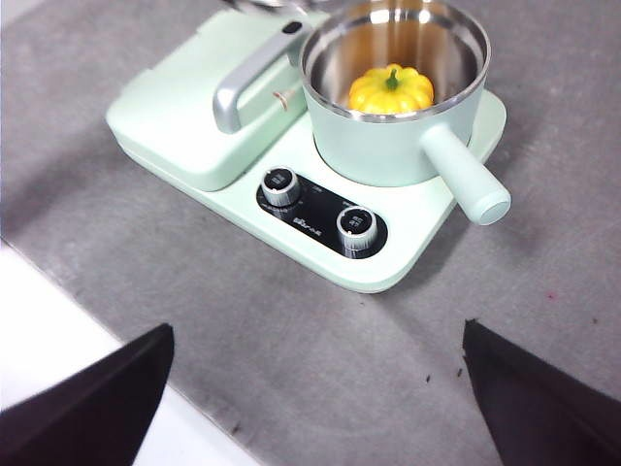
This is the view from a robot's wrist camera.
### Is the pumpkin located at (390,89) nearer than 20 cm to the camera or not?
no

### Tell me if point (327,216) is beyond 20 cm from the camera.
yes

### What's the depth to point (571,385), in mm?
~86 mm

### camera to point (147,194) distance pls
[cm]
~50.9 cm

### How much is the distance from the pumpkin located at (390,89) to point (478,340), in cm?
~31.8 cm

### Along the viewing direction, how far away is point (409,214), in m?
~0.382 m

